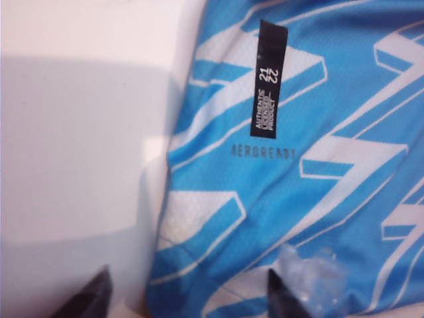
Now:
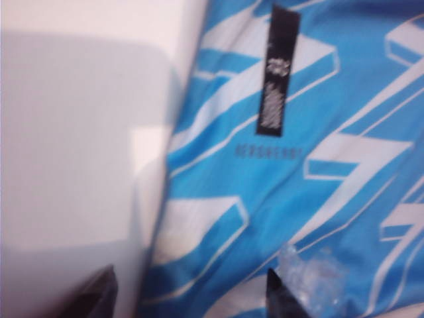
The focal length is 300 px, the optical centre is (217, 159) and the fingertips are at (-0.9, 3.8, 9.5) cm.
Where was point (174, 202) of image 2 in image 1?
[175, 193]
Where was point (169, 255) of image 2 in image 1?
[173, 239]
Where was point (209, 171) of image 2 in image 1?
[206, 167]
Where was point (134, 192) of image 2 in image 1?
[141, 182]
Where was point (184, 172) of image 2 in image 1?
[183, 167]
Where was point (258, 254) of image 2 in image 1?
[257, 244]
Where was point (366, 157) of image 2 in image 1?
[360, 158]
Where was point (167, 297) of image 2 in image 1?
[172, 277]
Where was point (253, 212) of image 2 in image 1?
[250, 206]
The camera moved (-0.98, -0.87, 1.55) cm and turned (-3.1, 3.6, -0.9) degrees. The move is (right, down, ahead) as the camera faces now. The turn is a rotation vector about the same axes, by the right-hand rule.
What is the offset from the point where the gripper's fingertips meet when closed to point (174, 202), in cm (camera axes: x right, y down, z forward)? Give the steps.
In image 1: (175, 193)
Lens distortion: small
Corrected for the turn = (175, 193) rotated by (3.1, -3.6, 0.9) degrees = (155, 176)
Shift in y = 176 - 202 = -26 px
Pixels from centre = 176 - 159 = 17 px
Depth = (focal length * move down - pixels from centre * move ahead) / shift = (300 * (-0.87) - 17 * 1.55) / (-26) = (-261 - 26.35) / (-26) = -287.35 / (-26) = 11.1 cm
Right of the camera = (x - centre x) * depth / focal length = (174 - 217) * 11.1 / 300 = -1.6 cm
Down from the camera = (y - centre y) * depth / focal length = (202 - 159) * 11.1 / 300 = 1.6 cm
From the fingertips = (right, down, depth) - fingertips = (-1.6, 1.6, 11.1) - (-0.9, 3.8, 9.5) = (-0.7, -2.2, 1.6) cm
Between the fingers? no
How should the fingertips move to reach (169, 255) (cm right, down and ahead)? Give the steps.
In image 1: (173, 239)
Lens distortion: small
Corrected for the turn = (173, 239) rotated by (3.1, -3.6, 0.9) degrees = (153, 222)
Shift in y = 222 - 255 = -33 px
Pixels from centre = 222 - 159 = 63 px
Depth = (focal length * move down - pixels from centre * move ahead) / shift = (300 * (-0.87) - 63 * 1.55) / (-33) = (-261 - 97.65) / (-33) = -358.65 / (-33) = 10.9 cm
Right of the camera = (x - centre x) * depth / focal length = (169 - 217) * 10.9 / 300 = -1.7 cm
Down from the camera = (y - centre y) * depth / focal length = (255 - 159) * 10.9 / 300 = 3.5 cm
From the fingertips = (right, down, depth) - fingertips = (-1.7, 3.5, 10.9) - (-0.9, 3.8, 9.5) = (-0.8, -0.3, 1.4) cm
Between the fingers? maybe
